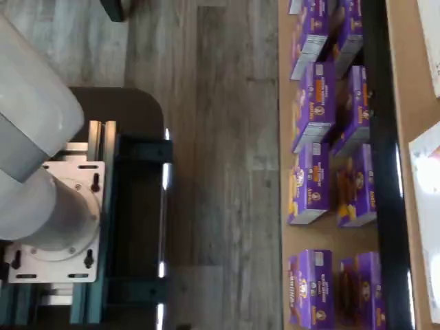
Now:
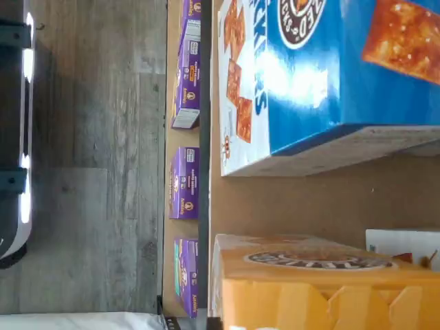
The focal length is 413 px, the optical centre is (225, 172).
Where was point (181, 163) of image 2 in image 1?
[309, 267]
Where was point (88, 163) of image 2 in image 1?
[204, 261]
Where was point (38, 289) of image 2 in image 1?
out of view
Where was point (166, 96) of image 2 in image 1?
[281, 193]
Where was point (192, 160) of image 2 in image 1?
[321, 264]
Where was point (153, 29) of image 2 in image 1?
[264, 130]
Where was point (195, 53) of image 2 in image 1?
[317, 155]
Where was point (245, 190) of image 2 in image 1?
out of view
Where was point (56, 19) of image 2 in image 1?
[176, 127]
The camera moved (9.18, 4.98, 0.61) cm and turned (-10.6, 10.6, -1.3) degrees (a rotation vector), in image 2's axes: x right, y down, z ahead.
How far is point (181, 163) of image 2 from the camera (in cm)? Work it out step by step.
Same point in image 1: (309, 267)
Lens distortion: small
Corrected for the turn = (309, 267) rotated by (10.6, -10.6, 1.3) degrees = (229, 189)
Parallax in x = 229 - 181 = 48 px
Pixels from centre = 229 - 225 = 4 px
Depth = (focal length * move right - pixels from centre * move ahead) / parallax = (413 * 9.18 - 4 * 0.61) / 48 = (3791.34 - 2.44) / 48 = 3788.9 / 48 = 78.9 cm
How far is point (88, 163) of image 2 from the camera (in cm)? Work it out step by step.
Same point in image 1: (204, 261)
Lens distortion: small
Corrected for the turn = (204, 261) rotated by (10.6, -10.6, 1.3) degrees = (126, 183)
Parallax in x = 126 - 88 = 38 px
Pixels from centre = 126 - 225 = -99 px
Depth = (focal length * move right - pixels from centre * move ahead) / parallax = (413 * 9.18 - (-99) * 0.61) / 38 = (3791.34 - (-60.39)) / 38 = 3851.73 / 38 = 101.4 cm
